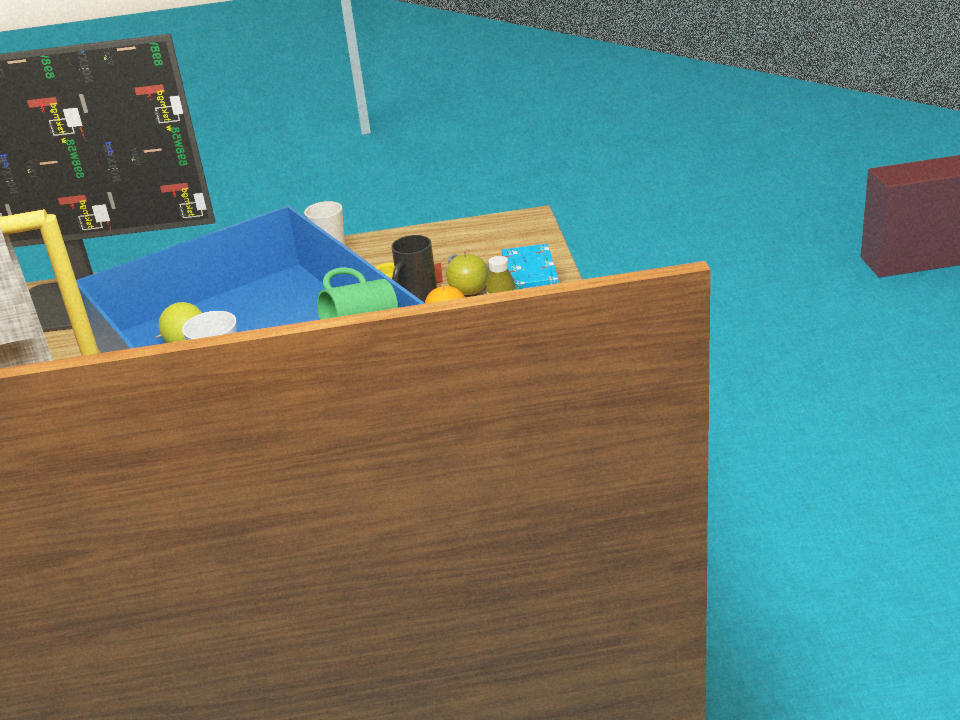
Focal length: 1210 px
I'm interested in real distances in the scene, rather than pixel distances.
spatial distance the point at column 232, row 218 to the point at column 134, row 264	6.1 feet
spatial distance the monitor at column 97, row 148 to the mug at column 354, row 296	1.9 feet
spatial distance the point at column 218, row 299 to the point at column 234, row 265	0.2 feet
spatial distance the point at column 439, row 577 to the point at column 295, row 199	8.7 feet
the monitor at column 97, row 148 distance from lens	6.6 feet
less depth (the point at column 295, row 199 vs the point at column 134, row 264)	The point at column 134, row 264
